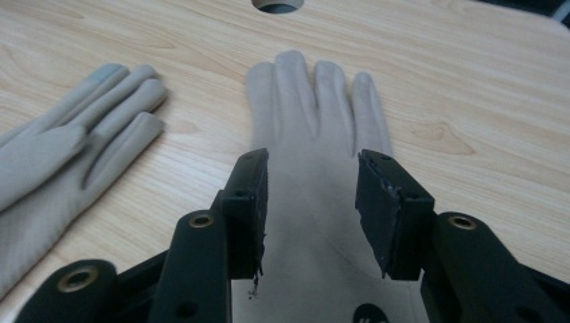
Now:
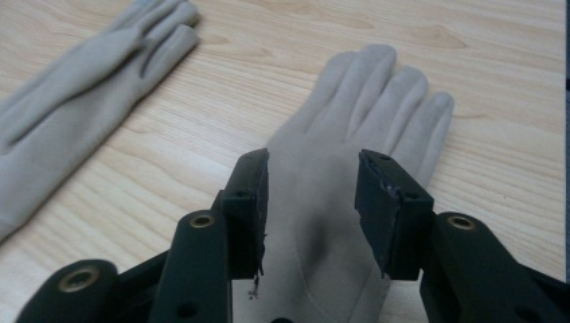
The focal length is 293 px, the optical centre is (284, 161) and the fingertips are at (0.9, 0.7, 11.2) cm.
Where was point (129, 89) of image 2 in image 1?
[64, 206]
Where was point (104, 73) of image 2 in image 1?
[30, 187]
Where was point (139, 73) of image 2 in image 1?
[79, 183]
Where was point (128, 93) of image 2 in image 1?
[62, 211]
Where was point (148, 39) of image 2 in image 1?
[96, 135]
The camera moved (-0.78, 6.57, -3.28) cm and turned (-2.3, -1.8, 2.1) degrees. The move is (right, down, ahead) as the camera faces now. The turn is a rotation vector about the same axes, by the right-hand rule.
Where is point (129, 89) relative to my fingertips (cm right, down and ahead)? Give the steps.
Same point in image 1: (64, 206)
Lens distortion: small
Without the rotation = (64, 206) rotated by (2.3, 1.8, -2.1) degrees = (81, 201)
Shift in y = 201 - 89 = 112 px
Pixels from centre = 201 - 161 = 40 px
Depth = (focal length * move down - pixels from centre * move ahead) / shift = (293 * 6.57 - 40 * (-3.28)) / 112 = (1925.01 - (-131.2)) / 112 = 2056.21 / 112 = 18.4 cm
Right of the camera = (x - centre x) * depth / focal length = (129 - 284) * 18.4 / 293 = -9.7 cm
Down from the camera = (y - centre y) * depth / focal length = (89 - 161) * 18.4 / 293 = -4.5 cm
Offset = (right, down, depth) - fingertips = (-9.7, -4.5, 18.4) - (0.9, 0.7, 11.2) = (-10.6, -5.2, 7.2) cm
Between the fingers? no
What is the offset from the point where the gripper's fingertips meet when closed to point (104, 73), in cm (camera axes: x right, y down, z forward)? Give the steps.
Same point in image 1: (30, 187)
Lens distortion: small
Without the rotation = (30, 187) rotated by (2.3, 1.8, -2.1) degrees = (47, 184)
Shift in y = 184 - 73 = 111 px
Pixels from centre = 184 - 161 = 23 px
Depth = (focal length * move down - pixels from centre * move ahead) / shift = (293 * 6.57 - 23 * (-3.28)) / 111 = (1925.01 - (-75.44)) / 111 = 2000.45 / 111 = 18.0 cm
Right of the camera = (x - centre x) * depth / focal length = (104 - 284) * 18.0 / 293 = -11.1 cm
Down from the camera = (y - centre y) * depth / focal length = (73 - 161) * 18.0 / 293 = -5.4 cm
Offset = (right, down, depth) - fingertips = (-11.1, -5.4, 18.0) - (0.9, 0.7, 11.2) = (-12.0, -6.1, 6.8) cm
Between the fingers? no
